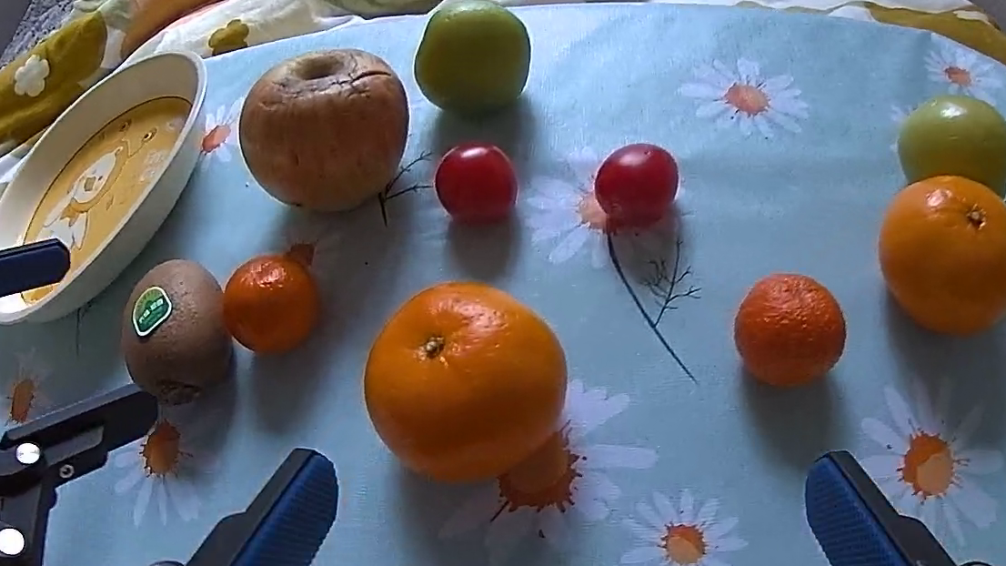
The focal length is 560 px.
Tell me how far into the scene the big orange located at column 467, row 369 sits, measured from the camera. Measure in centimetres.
About 13.9 centimetres

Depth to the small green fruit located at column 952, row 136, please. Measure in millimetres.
About 177 millimetres

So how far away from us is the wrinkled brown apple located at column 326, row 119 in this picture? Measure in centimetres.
About 17.9 centimetres

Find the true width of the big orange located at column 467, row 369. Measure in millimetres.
About 54 millimetres

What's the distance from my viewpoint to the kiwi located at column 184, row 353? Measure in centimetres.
About 16.6 centimetres

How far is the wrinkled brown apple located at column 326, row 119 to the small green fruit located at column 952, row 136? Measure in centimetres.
About 24.0 centimetres

